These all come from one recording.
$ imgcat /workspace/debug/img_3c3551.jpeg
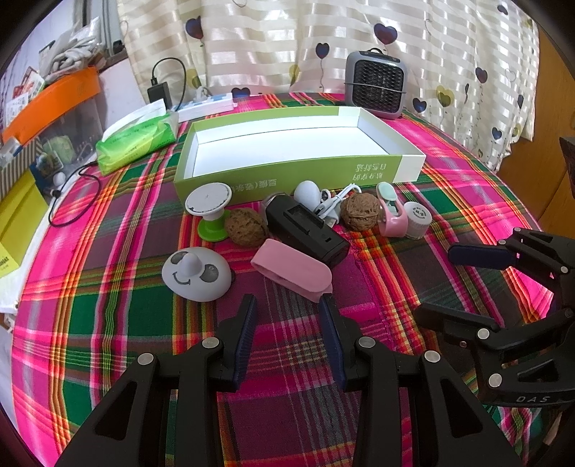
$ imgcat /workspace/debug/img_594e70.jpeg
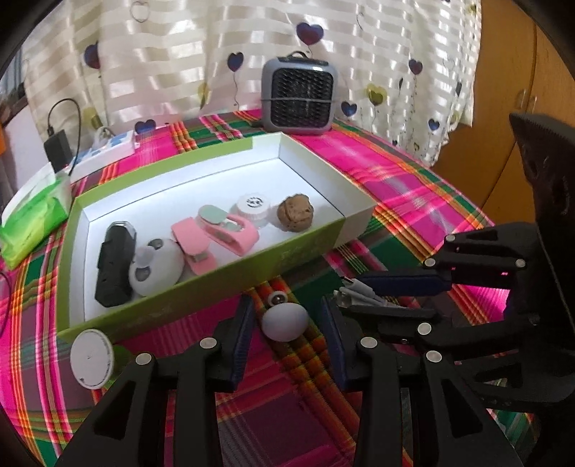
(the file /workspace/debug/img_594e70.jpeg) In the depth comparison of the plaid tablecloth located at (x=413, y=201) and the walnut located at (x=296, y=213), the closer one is the walnut.
